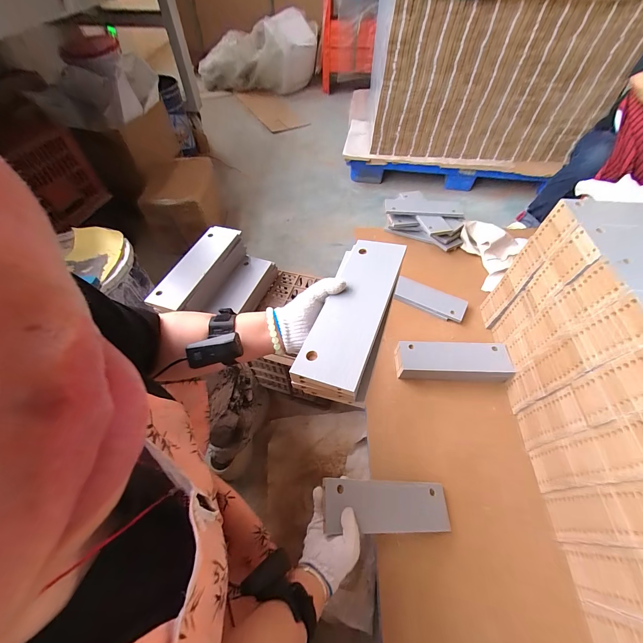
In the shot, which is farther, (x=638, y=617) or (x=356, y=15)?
(x=356, y=15)

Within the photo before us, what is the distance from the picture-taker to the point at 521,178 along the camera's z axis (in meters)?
1.455

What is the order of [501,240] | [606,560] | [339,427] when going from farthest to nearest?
[501,240] → [339,427] → [606,560]

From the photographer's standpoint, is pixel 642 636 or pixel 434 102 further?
pixel 434 102

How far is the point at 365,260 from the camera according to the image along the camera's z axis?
475 millimetres

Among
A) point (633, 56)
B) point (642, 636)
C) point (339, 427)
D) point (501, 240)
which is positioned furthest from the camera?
point (633, 56)

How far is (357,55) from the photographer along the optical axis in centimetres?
215.4

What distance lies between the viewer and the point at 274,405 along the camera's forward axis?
2.879 ft

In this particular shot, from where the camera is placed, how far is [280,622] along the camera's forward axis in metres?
0.353

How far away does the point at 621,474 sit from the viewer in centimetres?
45.2

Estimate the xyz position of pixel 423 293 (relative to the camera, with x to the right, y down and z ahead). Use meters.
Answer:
(0.315, -0.087, 0.908)

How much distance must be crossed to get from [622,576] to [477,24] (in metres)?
1.719

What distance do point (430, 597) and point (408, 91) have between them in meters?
1.756

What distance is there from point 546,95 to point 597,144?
0.438 m

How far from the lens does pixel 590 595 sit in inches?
19.55

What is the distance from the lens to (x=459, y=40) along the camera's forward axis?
119.1 cm

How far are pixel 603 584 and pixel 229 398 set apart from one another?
68.9 cm

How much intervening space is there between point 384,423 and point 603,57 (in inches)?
65.99

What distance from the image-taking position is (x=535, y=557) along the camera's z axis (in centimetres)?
55.4

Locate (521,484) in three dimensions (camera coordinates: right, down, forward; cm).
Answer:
(42.1, 34.2, 61.6)

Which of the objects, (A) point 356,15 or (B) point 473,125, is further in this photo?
(A) point 356,15

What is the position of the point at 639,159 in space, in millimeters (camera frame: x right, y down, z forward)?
(1058, -538, 974)

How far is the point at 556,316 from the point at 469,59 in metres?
1.283
